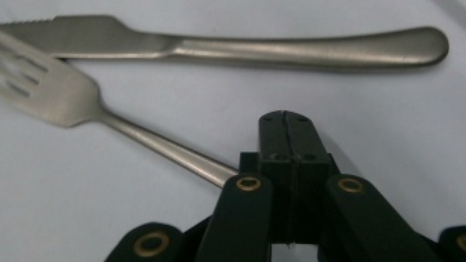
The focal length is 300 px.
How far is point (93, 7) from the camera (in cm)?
13.2
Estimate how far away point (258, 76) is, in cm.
12.0
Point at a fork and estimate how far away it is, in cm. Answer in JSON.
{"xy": [44, 86], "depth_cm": 12.0}
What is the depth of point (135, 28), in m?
0.13
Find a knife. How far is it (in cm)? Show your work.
Pixel: (72, 36)
Edge pixels: (11, 34), (446, 51)
Size in the image = √((446 - 11)² + (51 - 34)²) = 435 px
True size ≈ 18.1 cm
Depth = focal length · true size / size in the image = 300 · 18.1 / 435 = 12.5 cm
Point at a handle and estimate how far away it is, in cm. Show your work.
Pixel: (411, 47)
Edge pixels: (193, 57), (447, 46)
Size in the image = √((447 - 193)² + (57 - 46)²) = 254 px
True size ≈ 10.1 cm
Depth = focal length · true size / size in the image = 300 · 10.1 / 254 = 11.9 cm
